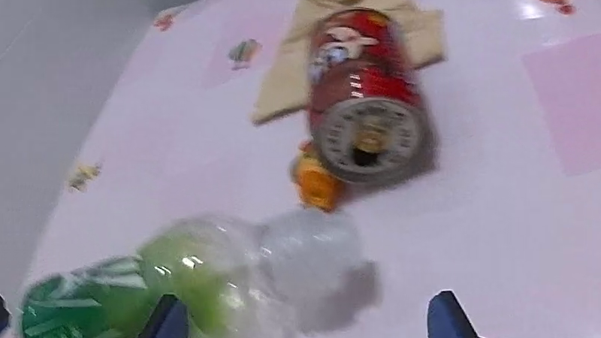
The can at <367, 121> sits 222 mm from the camera.
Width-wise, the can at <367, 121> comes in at 56 mm.
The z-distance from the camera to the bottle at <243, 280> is 202 mm.
